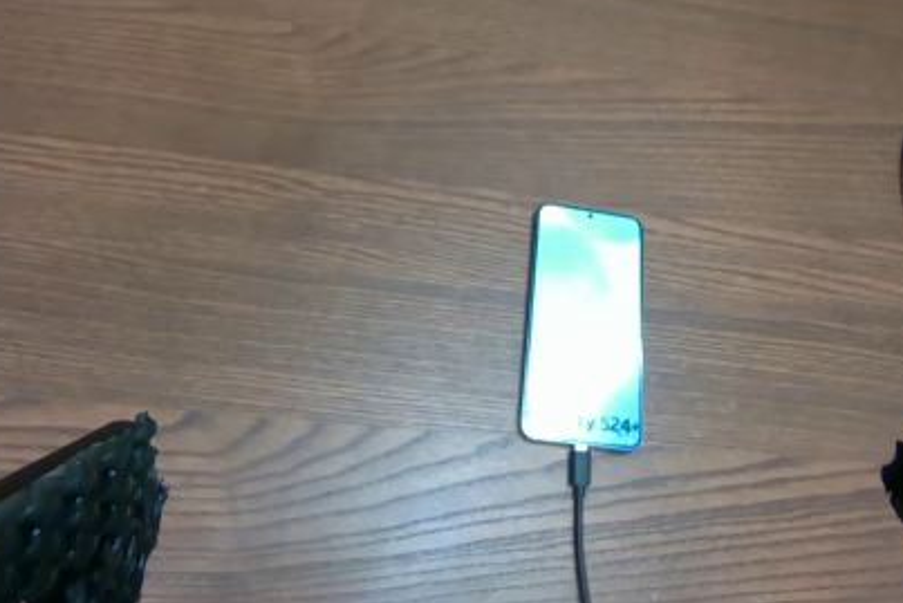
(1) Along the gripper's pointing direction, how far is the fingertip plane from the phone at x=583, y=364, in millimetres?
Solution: approx. 297 mm
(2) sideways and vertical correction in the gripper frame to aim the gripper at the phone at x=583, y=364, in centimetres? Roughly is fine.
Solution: 5 cm to the right; 22 cm down
